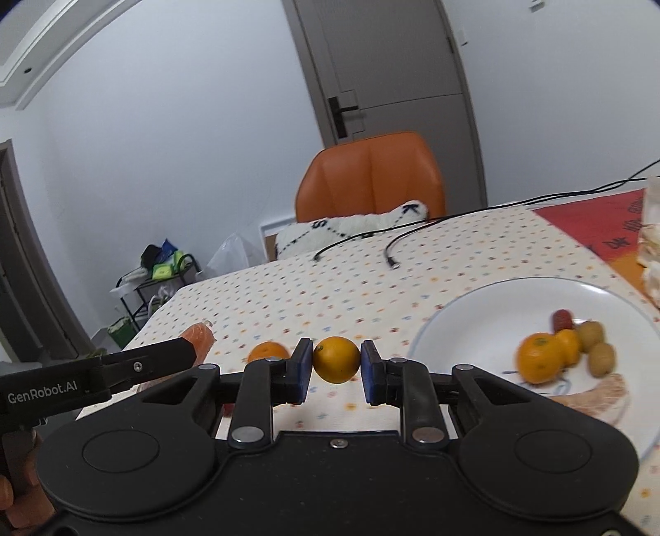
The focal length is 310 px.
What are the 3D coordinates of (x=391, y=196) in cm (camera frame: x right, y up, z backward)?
(15.8, 23.1, -90.7)

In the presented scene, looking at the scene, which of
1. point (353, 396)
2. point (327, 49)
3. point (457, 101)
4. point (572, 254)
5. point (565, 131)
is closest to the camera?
point (353, 396)

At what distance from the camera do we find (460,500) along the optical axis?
0.123 feet

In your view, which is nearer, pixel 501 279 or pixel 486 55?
pixel 501 279

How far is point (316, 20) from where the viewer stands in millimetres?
1270

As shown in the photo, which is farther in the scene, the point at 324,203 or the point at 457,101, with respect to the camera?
the point at 457,101

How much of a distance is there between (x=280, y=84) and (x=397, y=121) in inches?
26.88

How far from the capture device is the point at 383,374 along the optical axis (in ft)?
0.326

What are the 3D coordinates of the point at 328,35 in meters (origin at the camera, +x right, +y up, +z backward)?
(-0.062, 1.293, -1.317)

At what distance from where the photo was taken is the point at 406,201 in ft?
2.887

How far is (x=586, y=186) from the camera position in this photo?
77.0 centimetres

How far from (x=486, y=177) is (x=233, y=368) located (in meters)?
1.770

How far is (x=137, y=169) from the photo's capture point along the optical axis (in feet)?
5.358

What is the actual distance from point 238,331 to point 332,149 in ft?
2.536

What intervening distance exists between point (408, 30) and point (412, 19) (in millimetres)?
85

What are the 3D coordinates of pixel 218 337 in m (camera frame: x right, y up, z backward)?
(-0.162, -0.087, -0.383)

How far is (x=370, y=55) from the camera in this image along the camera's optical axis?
1371mm

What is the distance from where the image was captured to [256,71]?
141.7 cm

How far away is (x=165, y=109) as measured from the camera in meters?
1.479

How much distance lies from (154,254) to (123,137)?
846 millimetres

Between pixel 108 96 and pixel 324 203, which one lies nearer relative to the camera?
pixel 324 203

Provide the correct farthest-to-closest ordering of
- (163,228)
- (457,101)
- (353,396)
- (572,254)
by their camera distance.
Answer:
(163,228)
(457,101)
(572,254)
(353,396)

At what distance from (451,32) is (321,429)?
1.933m
